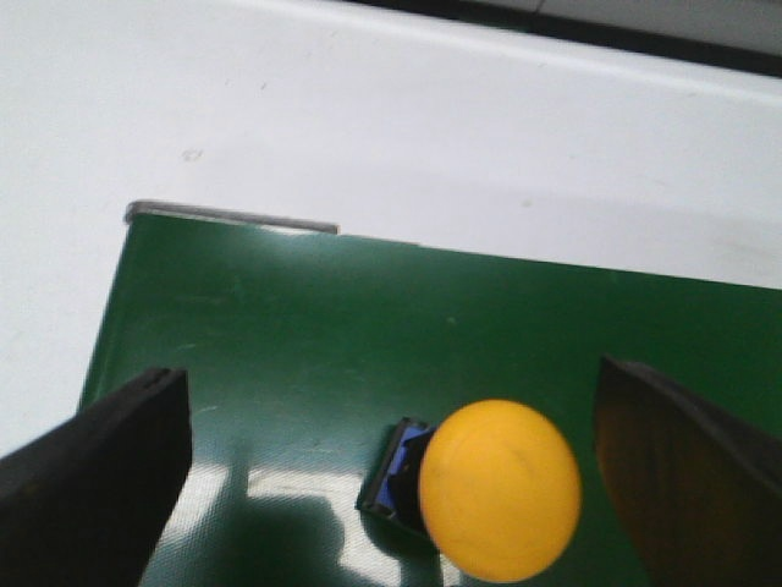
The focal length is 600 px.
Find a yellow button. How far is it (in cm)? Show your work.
Location: (500, 491)
Endpoints: (418, 491), (581, 491)
Apparent size = 581 - 418 = 163 px
Physical size ≈ 3.7 cm
Distance = focal length · physical size / apparent size = 600 · 3.7 / 163 = 13.6 cm
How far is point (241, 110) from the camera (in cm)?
32.5
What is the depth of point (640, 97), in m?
0.37
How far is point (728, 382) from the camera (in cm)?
22.9
